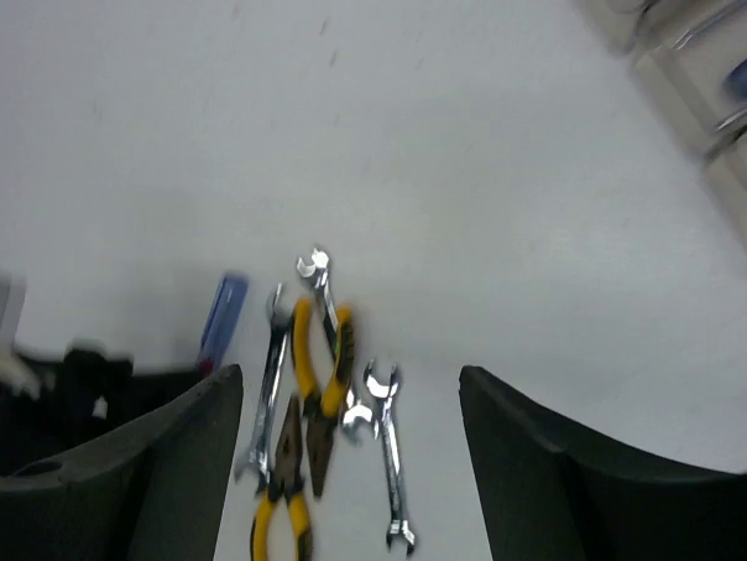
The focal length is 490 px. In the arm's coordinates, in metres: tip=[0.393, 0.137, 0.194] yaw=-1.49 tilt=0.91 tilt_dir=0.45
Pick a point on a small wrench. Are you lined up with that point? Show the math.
Small wrench: at (254, 458)
Going straight down, the gripper lands at: (478, 328)
Offset right in the picture: about -0.192 m
Offset up in the picture: about -0.118 m
Picture right, in the arm's axes = (cos(yaw), sin(yaw)) = (cos(-1.49), sin(-1.49)) = (0.081, -0.997)
Picture up, in the arm's axes = (-sin(yaw), cos(yaw)) = (0.997, 0.081)
Move = offset right * picture right + offset up * picture up = -0.192 * (0.081, -0.997) + (-0.118) * (0.997, 0.081) = (-0.133, 0.182) m
Goal = tip + move = (0.393, 0.137) + (-0.133, 0.182) = (0.260, 0.319) m
Length of the move = sqrt((-0.133)^2 + 0.182^2) = 0.225 m
Lined up (within 0.02 m)? 0.225 >= 0.02, so no
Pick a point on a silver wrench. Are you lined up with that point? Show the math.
Silver wrench: at (382, 393)
Going straight down, the gripper lands at: (478, 328)
Offset right in the picture: about -0.072 m
Offset up in the picture: about -0.051 m
Picture right, in the arm's axes = (cos(yaw), sin(yaw)) = (cos(-1.49), sin(-1.49)) = (0.081, -0.997)
Picture up, in the arm's axes = (-sin(yaw), cos(yaw)) = (0.997, 0.081)
Move = offset right * picture right + offset up * picture up = -0.072 * (0.081, -0.997) + (-0.051) * (0.997, 0.081) = (-0.057, 0.068) m
Goal = tip + move = (0.393, 0.137) + (-0.057, 0.068) = (0.336, 0.205) m
Length of the move = sqrt((-0.057)^2 + 0.068^2) = 0.089 m
Lined up (within 0.02 m)? 0.089 >= 0.02, so no
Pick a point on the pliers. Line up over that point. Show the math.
Pliers: at (286, 482)
Going straight down, the gripper lands at: (478, 328)
Offset right in the picture: about -0.155 m
Offset up in the picture: about -0.131 m
Picture right, in the arm's axes = (cos(yaw), sin(yaw)) = (cos(-1.49), sin(-1.49)) = (0.081, -0.997)
Picture up, in the arm's axes = (-sin(yaw), cos(yaw)) = (0.997, 0.081)
Move = offset right * picture right + offset up * picture up = -0.155 * (0.081, -0.997) + (-0.131) * (0.997, 0.081) = (-0.143, 0.144) m
Goal = tip + move = (0.393, 0.137) + (-0.143, 0.144) = (0.250, 0.281) m
Length of the move = sqrt((-0.143)^2 + 0.144^2) = 0.203 m
Already lined up (within 0.02 m)? 0.203 >= 0.02, so no
